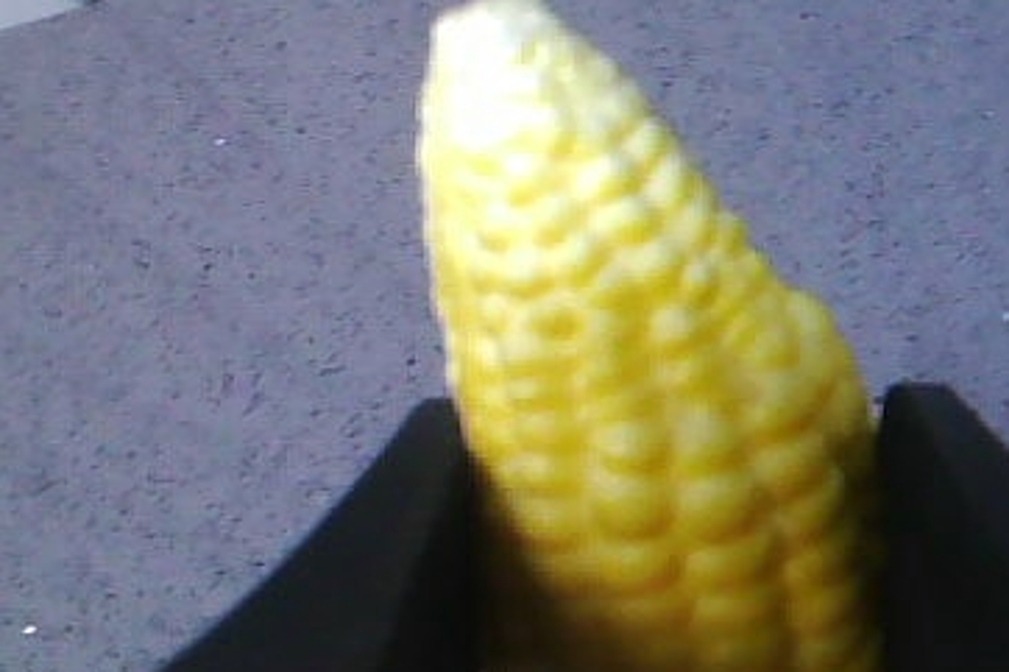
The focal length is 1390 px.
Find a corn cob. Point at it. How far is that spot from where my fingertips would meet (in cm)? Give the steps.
Where the fingertips would meet: at (680, 486), depth ~ 12.0 cm
Corn cob: at (664, 408), depth ~ 10.6 cm
Ahead = object depth - fingertip depth = 10.6 - 12.0 = -1.4 cm
Right of the fingertips ~ -0.1 cm
Down from the fingertips ~ -0.9 cm
Total distance = sqrt(ahead**2 + right**2 + down**2) = sqrt((-1.4)**2 + (-0.1)**2 + (-0.9)**2) = 1.7 cm
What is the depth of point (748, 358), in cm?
10.9
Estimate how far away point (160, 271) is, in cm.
56.4
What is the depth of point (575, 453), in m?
0.107
